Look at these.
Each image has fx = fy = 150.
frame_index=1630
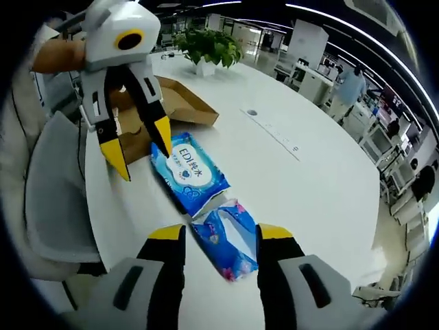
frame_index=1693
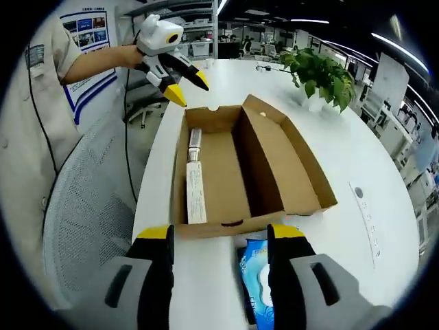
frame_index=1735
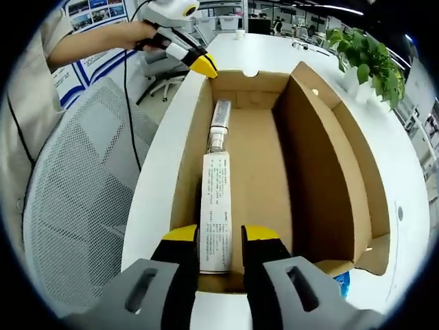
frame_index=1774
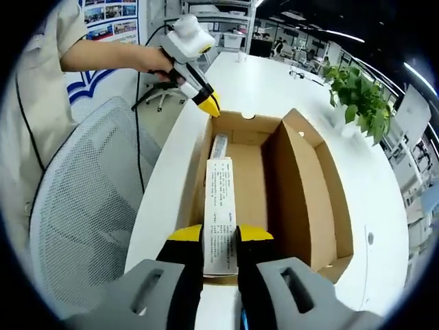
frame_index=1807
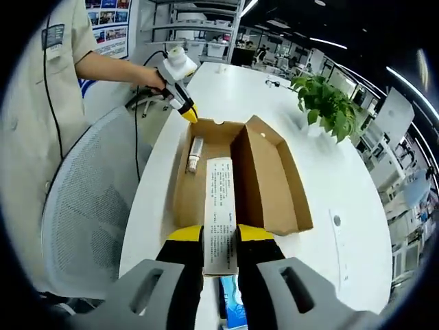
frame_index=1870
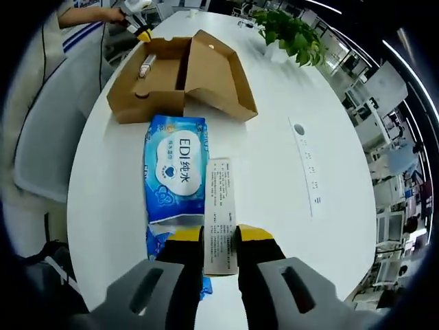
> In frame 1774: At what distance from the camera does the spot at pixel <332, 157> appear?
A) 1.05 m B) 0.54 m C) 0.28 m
C
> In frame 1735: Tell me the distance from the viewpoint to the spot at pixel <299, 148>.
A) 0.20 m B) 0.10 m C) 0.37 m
A
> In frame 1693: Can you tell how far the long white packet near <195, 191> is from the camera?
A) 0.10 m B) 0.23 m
B
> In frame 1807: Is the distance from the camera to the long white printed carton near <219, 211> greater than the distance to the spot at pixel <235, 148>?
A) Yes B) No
B
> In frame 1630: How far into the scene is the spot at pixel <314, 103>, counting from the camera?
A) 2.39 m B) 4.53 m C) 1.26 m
A
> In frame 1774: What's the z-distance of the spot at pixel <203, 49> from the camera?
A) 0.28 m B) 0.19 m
B
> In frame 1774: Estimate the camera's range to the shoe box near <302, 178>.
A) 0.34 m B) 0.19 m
B
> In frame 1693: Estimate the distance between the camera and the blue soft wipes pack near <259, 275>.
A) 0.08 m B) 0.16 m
B
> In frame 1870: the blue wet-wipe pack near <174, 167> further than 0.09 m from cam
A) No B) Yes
B
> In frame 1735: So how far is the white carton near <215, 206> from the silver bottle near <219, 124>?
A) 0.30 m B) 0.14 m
B
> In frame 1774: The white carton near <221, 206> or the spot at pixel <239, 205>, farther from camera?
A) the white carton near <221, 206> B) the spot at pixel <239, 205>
B
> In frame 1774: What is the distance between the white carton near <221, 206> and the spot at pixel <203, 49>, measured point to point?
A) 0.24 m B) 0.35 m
A
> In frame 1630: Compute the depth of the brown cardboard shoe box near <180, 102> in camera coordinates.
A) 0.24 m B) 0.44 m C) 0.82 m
B
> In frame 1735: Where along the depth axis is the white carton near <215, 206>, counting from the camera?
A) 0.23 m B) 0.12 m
B
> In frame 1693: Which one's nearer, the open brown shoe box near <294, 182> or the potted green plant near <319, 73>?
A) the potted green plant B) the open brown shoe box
B
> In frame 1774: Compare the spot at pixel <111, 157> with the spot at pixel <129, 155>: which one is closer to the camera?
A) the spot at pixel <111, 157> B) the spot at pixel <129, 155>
A
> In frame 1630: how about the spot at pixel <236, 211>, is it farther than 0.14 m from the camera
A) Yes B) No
A
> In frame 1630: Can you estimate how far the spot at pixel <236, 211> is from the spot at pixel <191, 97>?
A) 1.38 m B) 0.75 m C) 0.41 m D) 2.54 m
C
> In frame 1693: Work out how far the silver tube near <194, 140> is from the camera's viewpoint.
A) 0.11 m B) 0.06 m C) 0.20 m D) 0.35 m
D
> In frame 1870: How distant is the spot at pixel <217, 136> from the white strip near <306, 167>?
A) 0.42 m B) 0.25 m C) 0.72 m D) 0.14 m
B
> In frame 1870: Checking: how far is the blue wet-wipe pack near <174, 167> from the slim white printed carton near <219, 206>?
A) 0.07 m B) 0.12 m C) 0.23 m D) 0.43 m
B
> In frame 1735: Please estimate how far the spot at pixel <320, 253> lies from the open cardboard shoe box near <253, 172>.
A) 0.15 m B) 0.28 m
A
